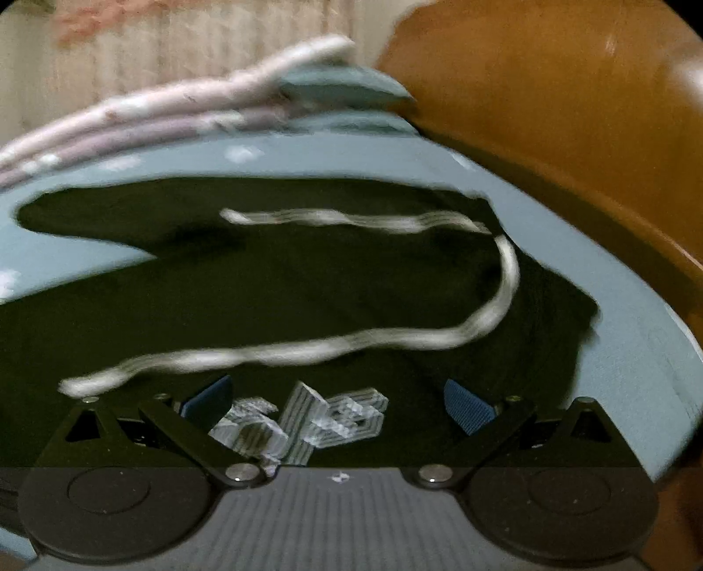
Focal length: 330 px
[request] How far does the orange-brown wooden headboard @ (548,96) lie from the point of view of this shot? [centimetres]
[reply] About 41.7 centimetres.
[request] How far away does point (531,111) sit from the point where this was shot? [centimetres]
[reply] About 47.1 centimetres.
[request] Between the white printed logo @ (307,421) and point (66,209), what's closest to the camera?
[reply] The white printed logo @ (307,421).
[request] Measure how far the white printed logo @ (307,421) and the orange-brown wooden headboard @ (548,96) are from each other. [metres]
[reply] About 0.640 metres.
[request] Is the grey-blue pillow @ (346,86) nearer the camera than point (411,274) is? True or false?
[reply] False.
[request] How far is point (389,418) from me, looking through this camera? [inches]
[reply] About 6.2 inches.
